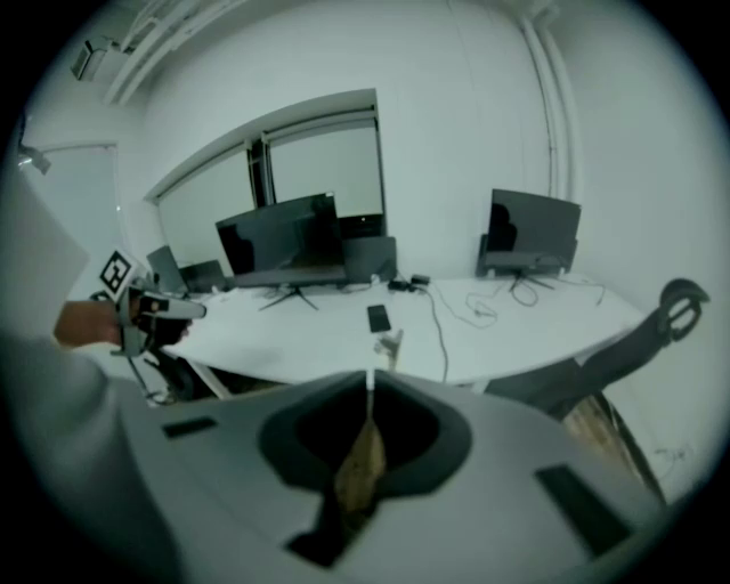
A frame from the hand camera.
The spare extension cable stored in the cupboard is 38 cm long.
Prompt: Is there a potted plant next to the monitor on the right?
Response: No, there is no potted plant next to it.

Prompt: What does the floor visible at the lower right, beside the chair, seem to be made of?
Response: It seems to be made of wood or a wood-look material.

Prompt: What's the range from the camera to the spot @ (x=390, y=343)? Use centimetres. Leave out the unit.
Response: 51.3

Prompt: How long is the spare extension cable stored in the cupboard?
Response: 38 cm

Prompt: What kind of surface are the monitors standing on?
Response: A white desk

